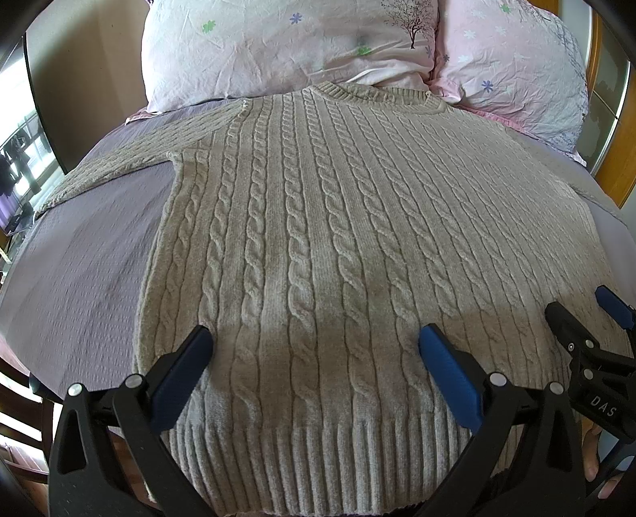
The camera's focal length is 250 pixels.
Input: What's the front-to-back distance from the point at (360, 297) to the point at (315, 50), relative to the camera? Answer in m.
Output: 0.155
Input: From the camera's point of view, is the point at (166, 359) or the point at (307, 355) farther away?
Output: point at (307, 355)
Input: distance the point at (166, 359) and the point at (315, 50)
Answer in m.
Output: 0.403
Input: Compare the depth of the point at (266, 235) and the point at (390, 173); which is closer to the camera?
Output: point at (266, 235)
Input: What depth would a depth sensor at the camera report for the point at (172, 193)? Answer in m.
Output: 0.162
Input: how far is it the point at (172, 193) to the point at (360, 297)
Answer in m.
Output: 0.155
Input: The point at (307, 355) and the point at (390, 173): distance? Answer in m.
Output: 0.150
